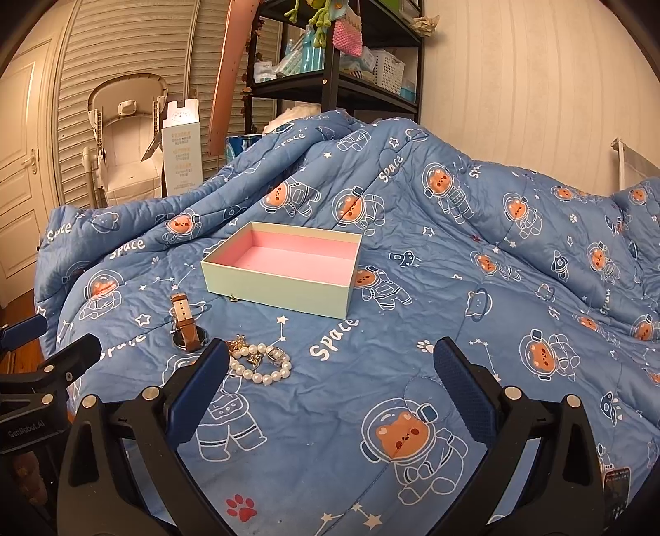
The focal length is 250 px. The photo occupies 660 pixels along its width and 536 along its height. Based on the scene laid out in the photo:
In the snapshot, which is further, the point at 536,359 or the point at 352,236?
the point at 352,236

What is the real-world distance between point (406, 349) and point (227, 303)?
23.1cm

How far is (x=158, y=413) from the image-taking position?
0.177 feet

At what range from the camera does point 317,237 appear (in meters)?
0.420

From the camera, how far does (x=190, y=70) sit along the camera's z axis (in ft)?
3.446

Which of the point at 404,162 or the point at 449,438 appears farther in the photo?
the point at 404,162

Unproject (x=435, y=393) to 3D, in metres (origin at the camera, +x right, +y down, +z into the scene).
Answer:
(0.106, 0.127, 0.215)

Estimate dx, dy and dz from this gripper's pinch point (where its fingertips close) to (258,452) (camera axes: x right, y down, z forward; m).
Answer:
(-0.056, 0.107, 0.021)

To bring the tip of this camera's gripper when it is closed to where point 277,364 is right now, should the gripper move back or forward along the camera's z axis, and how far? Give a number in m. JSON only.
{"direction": "forward", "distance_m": 0.109}

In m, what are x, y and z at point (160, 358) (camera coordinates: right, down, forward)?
(-0.181, 0.099, 0.214)

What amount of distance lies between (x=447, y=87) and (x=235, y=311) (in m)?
1.472

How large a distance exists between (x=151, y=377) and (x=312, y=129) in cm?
57.5

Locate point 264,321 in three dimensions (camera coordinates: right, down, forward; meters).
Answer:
(-0.077, 0.066, 0.291)

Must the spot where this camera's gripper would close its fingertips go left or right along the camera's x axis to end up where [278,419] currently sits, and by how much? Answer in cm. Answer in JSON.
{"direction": "left", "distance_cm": 4.4}

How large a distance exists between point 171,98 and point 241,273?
151.2 centimetres

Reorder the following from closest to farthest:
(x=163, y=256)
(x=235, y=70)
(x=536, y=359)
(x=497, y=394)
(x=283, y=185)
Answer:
1. (x=497, y=394)
2. (x=536, y=359)
3. (x=163, y=256)
4. (x=283, y=185)
5. (x=235, y=70)

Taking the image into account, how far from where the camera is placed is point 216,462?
5.28 inches

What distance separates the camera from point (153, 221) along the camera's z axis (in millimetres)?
392

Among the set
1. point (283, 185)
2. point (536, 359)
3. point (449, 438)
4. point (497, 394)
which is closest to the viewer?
point (497, 394)

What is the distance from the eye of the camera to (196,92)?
1.165 meters

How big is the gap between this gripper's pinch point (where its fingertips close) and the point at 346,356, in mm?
136

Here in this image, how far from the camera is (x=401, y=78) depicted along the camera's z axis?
1021mm

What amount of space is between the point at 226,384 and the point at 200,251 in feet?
0.943

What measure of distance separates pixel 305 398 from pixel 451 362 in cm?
15.9

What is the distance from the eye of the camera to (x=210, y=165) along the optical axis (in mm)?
1237

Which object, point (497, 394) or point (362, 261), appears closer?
point (497, 394)

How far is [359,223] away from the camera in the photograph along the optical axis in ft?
1.572
